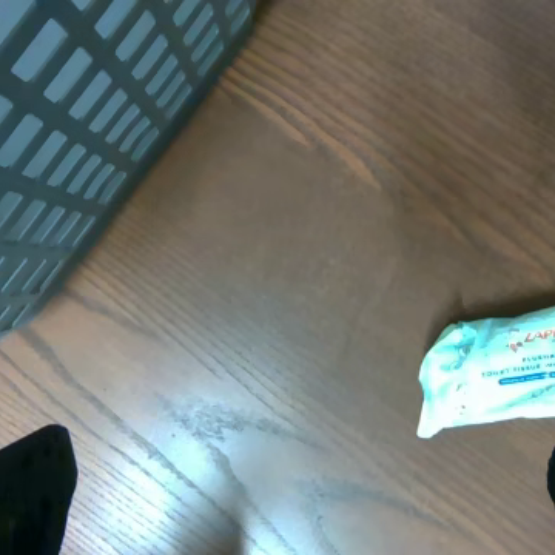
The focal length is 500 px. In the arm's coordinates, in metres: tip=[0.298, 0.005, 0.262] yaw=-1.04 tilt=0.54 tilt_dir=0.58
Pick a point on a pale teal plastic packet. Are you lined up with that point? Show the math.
Pale teal plastic packet: pixel (509, 367)
Where the gripper would land: (317, 356)
Offset right in the image ≈ 0.131 m
Offset up in the image ≈ -0.005 m
Image right, in the arm's axes = (cos(yaw), sin(yaw)) = (cos(-1.04), sin(-1.04)) = (0.506, -0.862)
Image up, in the arm's axes = (-sin(yaw), cos(yaw)) = (0.862, 0.506)
Move = offset right × image right + offset up × image up = 0.131 × (0.506, -0.862) + (-0.005) × (0.862, 0.506) = (0.062, -0.115) m
New position = tip + move = (0.298, 0.005) + (0.062, -0.115) = (0.360, -0.110) m
Distance to move = √(0.062² + (-0.115)²) = 0.131 m
Lined up (within 0.02 m)? 0.131 ≥ 0.02, so no
